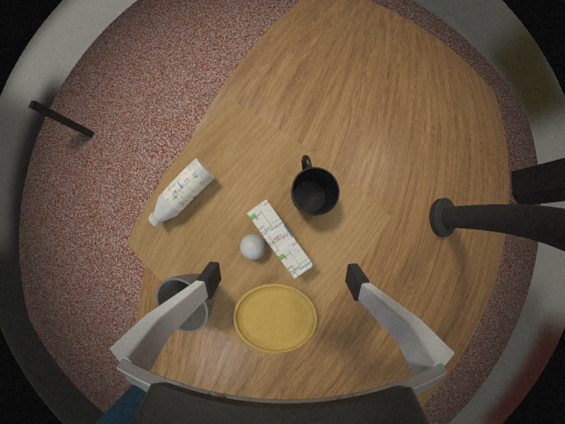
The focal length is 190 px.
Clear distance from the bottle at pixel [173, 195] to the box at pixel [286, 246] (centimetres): 9.3 cm
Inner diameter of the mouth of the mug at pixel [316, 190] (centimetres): 6.8 cm
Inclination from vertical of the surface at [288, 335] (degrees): 90°
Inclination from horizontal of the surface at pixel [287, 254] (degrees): 0°
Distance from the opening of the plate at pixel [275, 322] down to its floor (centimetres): 1.0 cm
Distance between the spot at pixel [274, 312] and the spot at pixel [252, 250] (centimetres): 13.7 cm
